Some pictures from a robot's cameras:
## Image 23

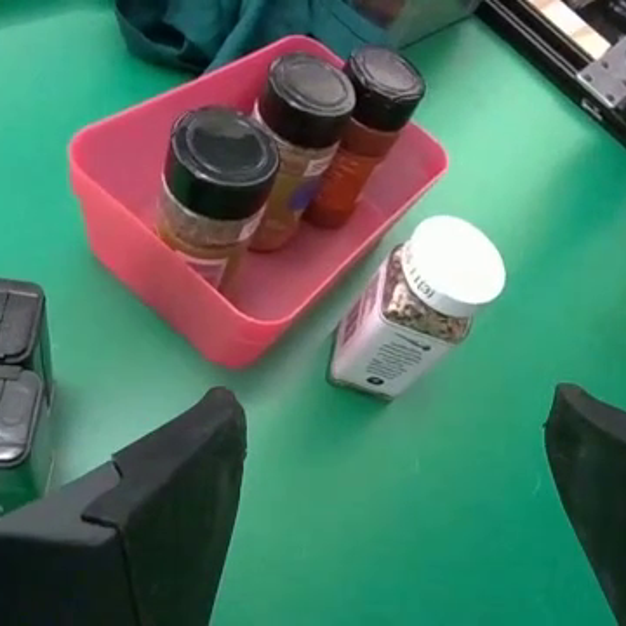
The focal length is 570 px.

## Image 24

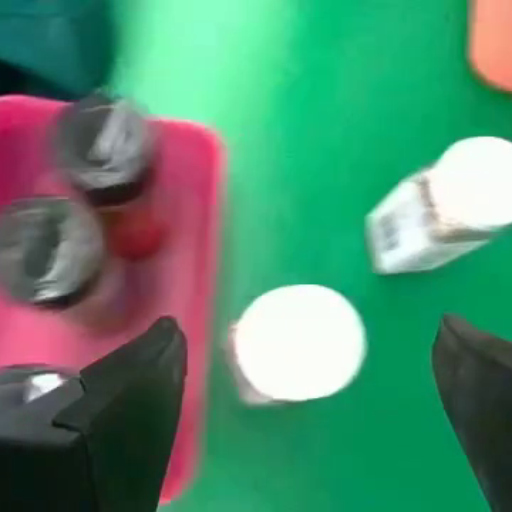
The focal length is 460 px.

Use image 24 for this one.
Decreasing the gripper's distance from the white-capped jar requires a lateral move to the right.
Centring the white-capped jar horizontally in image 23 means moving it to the left.
